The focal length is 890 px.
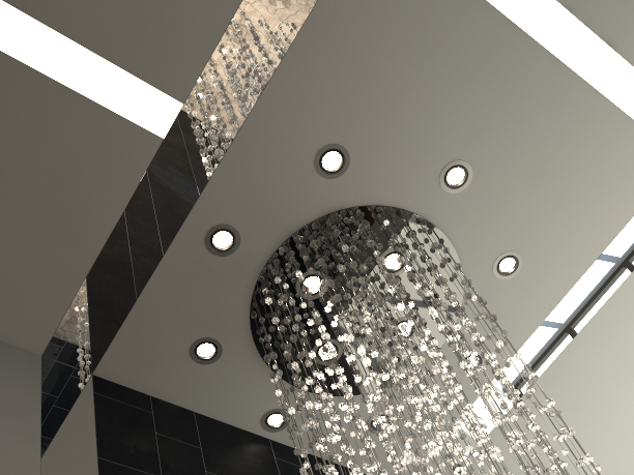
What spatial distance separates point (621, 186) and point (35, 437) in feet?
11.6

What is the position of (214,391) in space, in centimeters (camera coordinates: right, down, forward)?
(-62, 93, 537)

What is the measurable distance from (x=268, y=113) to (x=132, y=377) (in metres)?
1.72

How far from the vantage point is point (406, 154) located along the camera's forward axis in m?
4.93

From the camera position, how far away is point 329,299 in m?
4.61

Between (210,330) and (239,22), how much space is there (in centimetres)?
168

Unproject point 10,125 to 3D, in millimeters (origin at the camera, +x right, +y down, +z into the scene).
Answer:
(-1413, -492, 4413)

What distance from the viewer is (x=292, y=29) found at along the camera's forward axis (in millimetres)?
4503

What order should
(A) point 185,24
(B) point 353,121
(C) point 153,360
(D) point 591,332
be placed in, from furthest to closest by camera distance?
(D) point 591,332
(C) point 153,360
(B) point 353,121
(A) point 185,24

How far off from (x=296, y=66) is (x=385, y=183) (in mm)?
802

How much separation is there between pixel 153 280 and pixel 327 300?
998 millimetres

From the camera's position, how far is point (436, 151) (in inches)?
195

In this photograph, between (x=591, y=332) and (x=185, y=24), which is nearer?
(x=185, y=24)

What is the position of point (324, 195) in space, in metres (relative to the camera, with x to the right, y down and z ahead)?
(0.04, -0.21, 4.93)

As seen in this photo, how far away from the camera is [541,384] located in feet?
19.5

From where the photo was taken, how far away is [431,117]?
4864 mm

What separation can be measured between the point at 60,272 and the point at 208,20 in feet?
4.88

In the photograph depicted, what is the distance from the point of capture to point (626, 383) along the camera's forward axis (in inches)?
241

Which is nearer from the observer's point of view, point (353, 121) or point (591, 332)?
point (353, 121)

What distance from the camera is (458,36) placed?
15.4 ft

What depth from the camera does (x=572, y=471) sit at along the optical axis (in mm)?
6442

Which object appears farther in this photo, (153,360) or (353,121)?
(153,360)

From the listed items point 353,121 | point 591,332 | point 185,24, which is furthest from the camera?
point 591,332
